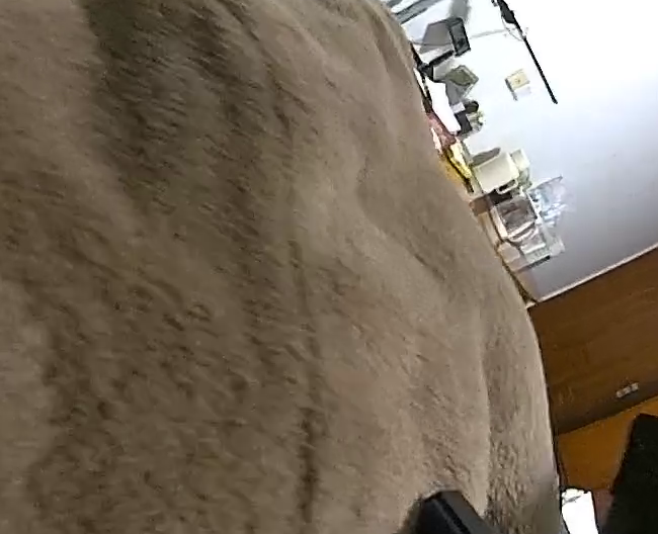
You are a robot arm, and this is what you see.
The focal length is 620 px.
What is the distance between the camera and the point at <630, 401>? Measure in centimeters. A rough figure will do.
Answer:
403 cm.
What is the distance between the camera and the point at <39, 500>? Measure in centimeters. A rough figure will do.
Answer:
6 cm.
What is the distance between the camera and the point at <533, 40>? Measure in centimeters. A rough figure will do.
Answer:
219 cm.
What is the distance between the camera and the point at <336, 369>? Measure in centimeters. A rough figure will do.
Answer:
9 cm.
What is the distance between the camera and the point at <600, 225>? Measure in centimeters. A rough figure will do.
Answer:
373 cm.
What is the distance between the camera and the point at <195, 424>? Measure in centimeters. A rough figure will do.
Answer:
8 cm.
